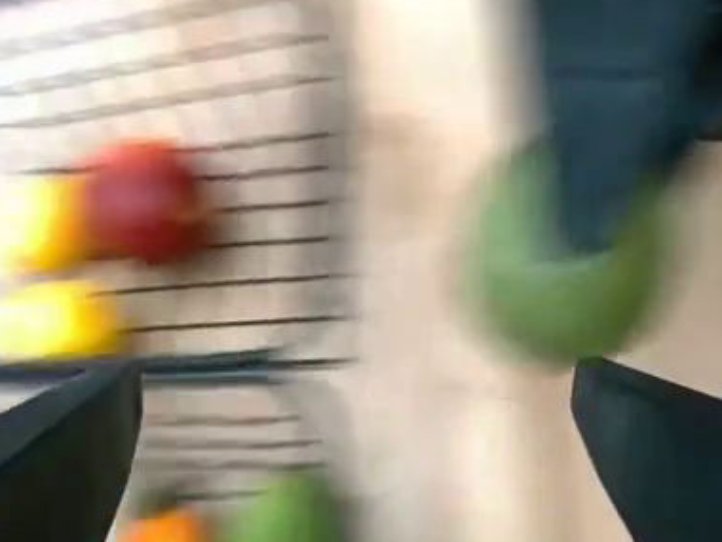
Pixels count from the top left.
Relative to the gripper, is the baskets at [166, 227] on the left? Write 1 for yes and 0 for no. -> 1
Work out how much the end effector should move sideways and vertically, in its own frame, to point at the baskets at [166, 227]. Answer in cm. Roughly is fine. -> left by 9; down by 3
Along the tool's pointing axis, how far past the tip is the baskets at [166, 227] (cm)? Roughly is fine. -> 23
